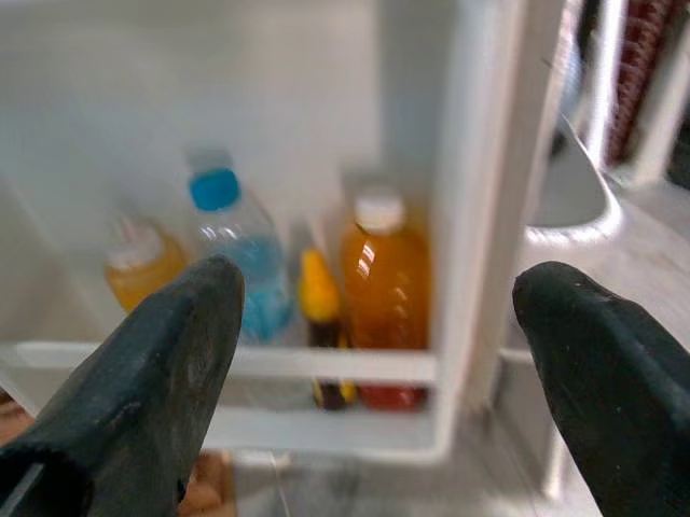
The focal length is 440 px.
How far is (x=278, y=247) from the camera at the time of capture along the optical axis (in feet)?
1.034

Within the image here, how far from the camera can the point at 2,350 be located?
31.2 cm

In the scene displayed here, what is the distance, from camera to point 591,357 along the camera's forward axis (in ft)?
0.241

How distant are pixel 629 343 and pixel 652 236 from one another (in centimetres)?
106.7

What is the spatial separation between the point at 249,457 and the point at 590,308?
0.678 m

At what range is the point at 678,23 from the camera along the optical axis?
93.3 cm

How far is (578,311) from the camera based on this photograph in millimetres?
77

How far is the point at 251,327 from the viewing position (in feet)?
1.054

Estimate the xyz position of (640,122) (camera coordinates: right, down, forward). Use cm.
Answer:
(73.6, -33.4, 106.6)

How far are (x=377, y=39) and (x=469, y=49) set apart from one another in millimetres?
92

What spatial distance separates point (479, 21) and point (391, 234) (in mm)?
141

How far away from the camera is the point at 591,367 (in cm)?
7.3

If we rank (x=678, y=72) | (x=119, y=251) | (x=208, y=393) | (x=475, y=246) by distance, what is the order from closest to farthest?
(x=208, y=393)
(x=475, y=246)
(x=119, y=251)
(x=678, y=72)

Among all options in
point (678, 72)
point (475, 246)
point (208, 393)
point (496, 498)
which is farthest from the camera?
point (678, 72)

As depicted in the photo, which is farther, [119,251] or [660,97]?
[660,97]

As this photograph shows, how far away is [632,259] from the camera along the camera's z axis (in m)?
0.891

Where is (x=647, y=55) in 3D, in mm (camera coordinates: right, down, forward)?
(717, -476, 1017)

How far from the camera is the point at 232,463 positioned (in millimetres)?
654

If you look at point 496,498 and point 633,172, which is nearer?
point 496,498

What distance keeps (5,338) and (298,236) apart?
24.1cm

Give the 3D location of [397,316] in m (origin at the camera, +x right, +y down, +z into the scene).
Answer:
(0.036, 0.040, 0.295)

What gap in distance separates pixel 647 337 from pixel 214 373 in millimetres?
73

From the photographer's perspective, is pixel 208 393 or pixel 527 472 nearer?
pixel 208 393
